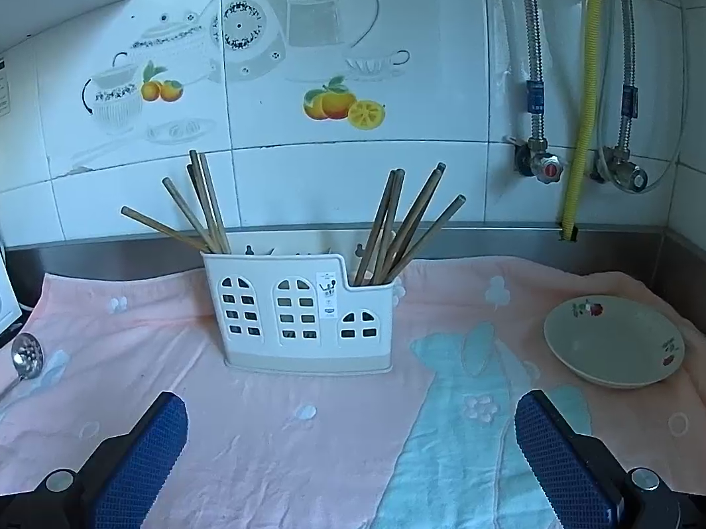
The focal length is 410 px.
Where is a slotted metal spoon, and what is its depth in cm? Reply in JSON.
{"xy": [26, 352], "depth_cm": 41.9}
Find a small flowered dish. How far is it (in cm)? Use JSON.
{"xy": [613, 339], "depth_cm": 42.9}
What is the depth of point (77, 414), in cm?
36.6
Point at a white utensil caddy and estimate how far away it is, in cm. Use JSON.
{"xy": [303, 315], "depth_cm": 40.6}
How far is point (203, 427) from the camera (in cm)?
36.5
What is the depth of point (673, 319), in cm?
40.6
